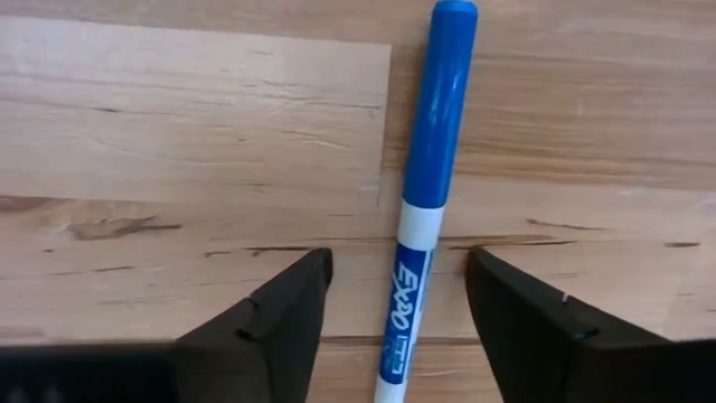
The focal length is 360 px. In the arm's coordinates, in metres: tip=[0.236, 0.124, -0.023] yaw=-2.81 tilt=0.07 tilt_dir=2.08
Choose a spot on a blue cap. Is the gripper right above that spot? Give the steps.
Blue cap: at (433, 146)
Going straight down, the gripper lands at: (400, 261)
Offset right in the image ≈ 0.004 m
Offset up in the image ≈ 0.041 m
Image right, in the arm's axes = (cos(yaw), sin(yaw)) = (cos(-2.81), sin(-2.81)) = (-0.946, -0.326)
Image up, in the arm's axes = (-sin(yaw), cos(yaw)) = (0.326, -0.946)
Move = offset right · image right + offset up · image up = 0.004 · (-0.946, -0.326) + 0.041 · (0.326, -0.946) = (0.010, -0.040) m
Target = tip + move = (0.236, 0.124) + (0.010, -0.040) = (0.246, 0.084) m
Distance to move = √(0.010² + (-0.040)²) = 0.041 m
Lined up (within 0.02 m)? 0.041 ≥ 0.02, so no
